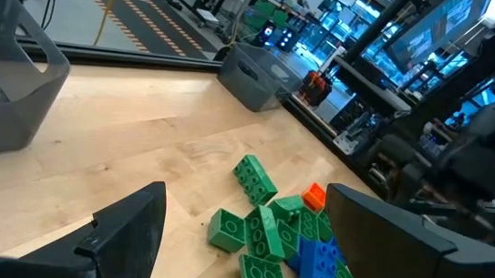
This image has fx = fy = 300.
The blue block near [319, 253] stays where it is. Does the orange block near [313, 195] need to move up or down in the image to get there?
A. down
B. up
A.
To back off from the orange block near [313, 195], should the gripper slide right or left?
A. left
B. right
A.
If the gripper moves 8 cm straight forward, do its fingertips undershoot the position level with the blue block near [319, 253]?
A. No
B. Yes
B.
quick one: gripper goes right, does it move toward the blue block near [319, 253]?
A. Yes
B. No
A.
